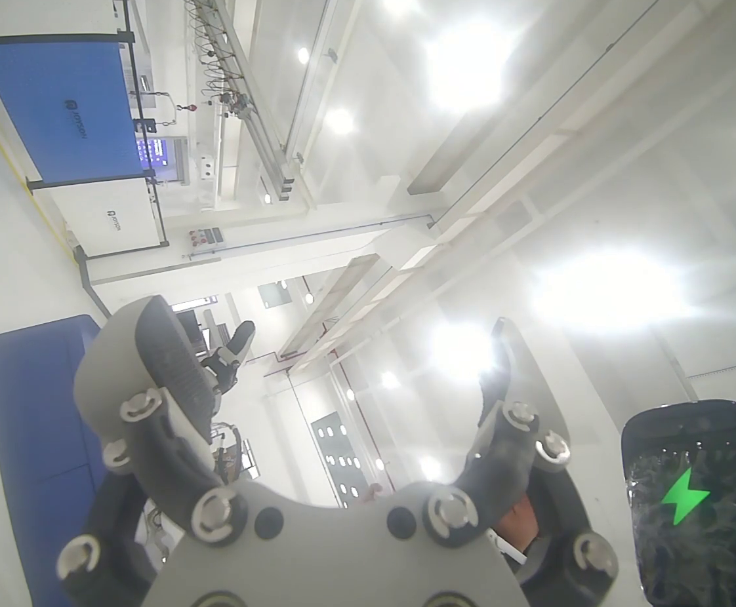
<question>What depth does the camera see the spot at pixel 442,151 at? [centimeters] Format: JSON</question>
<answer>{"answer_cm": 629.8}</answer>
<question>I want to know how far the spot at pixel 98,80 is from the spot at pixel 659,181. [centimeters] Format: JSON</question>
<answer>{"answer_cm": 683.8}</answer>
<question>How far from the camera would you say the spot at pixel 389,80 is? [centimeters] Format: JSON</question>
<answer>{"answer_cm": 502.9}</answer>
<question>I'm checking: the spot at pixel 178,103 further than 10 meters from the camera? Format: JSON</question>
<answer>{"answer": false}</answer>
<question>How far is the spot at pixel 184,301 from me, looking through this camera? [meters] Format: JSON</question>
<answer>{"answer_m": 5.201}</answer>
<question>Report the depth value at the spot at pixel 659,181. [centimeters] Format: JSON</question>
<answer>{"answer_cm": 458.1}</answer>
